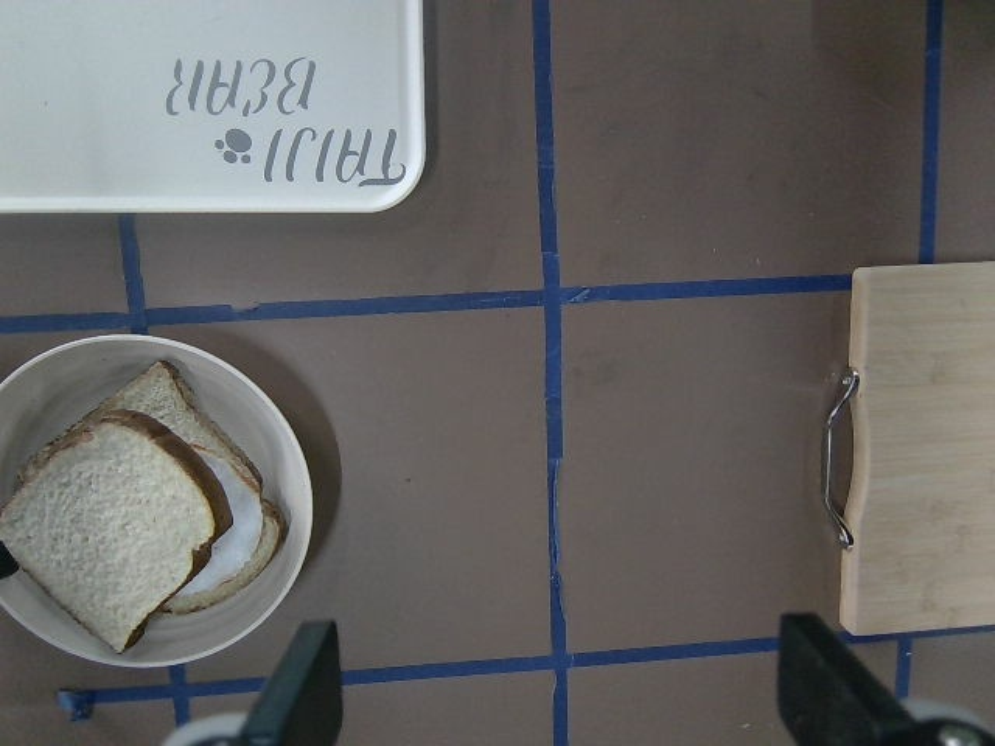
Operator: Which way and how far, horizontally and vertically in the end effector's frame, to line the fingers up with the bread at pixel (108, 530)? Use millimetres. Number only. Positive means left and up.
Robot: (243, -63)
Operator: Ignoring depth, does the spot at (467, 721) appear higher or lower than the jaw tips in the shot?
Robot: lower
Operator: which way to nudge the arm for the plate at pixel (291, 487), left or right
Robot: left
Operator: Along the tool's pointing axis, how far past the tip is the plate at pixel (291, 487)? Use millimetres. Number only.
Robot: 273
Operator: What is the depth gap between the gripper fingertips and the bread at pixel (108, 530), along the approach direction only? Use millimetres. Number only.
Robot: 256
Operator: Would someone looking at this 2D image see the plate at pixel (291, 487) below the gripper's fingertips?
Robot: no
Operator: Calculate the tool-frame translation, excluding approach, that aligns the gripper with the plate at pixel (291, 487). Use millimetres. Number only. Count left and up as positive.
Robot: (139, -42)
